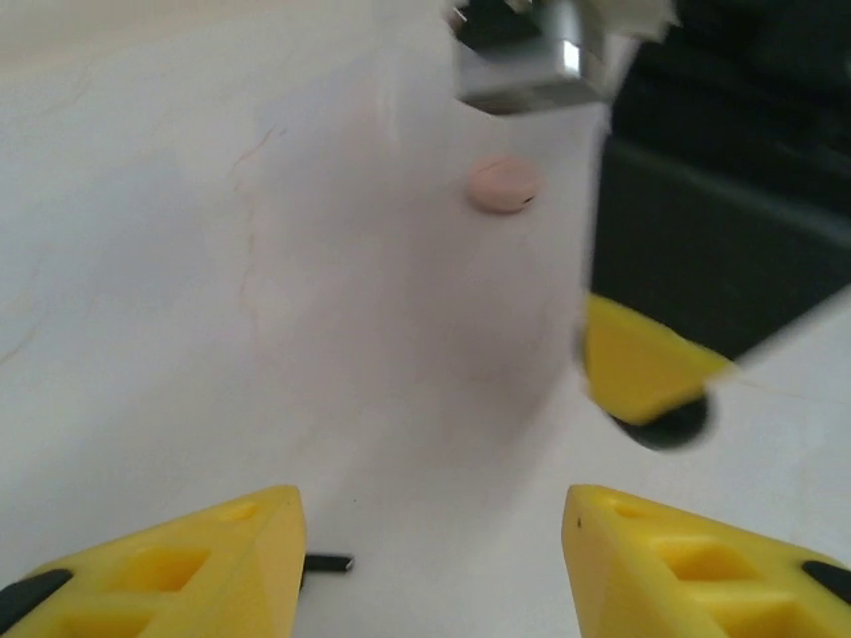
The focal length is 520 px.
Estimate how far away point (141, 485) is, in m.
0.210
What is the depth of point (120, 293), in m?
0.280
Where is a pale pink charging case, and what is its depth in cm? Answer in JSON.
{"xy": [500, 184], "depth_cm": 34.2}
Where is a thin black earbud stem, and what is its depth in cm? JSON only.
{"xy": [326, 564], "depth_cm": 19.2}
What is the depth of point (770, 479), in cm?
23.0
